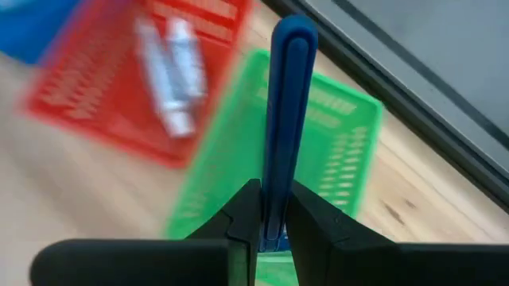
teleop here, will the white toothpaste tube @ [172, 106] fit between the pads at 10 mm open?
No
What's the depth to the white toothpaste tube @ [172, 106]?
209 mm
